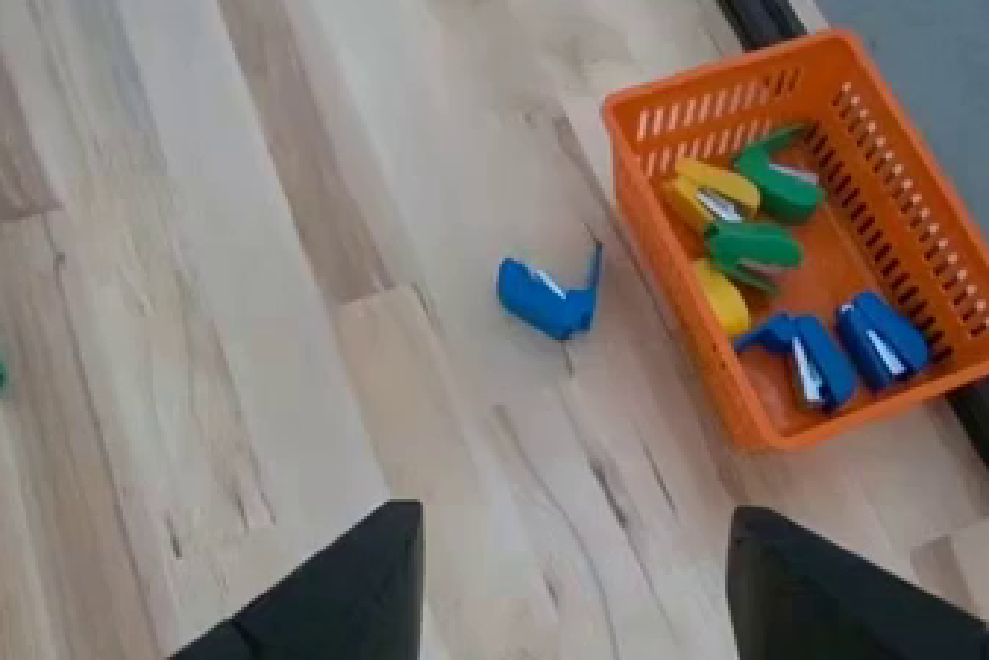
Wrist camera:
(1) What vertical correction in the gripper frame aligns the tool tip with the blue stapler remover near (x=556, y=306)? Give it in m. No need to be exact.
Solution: 0.05 down
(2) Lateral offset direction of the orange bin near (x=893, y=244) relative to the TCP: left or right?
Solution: right
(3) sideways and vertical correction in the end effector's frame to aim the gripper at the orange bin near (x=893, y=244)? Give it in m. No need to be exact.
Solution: 0.16 right and 0.03 down
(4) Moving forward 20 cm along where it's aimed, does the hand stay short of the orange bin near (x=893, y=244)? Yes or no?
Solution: yes
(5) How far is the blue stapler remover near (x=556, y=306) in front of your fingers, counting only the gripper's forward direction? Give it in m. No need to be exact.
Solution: 0.27
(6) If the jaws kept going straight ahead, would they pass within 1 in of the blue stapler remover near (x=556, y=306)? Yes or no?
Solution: no
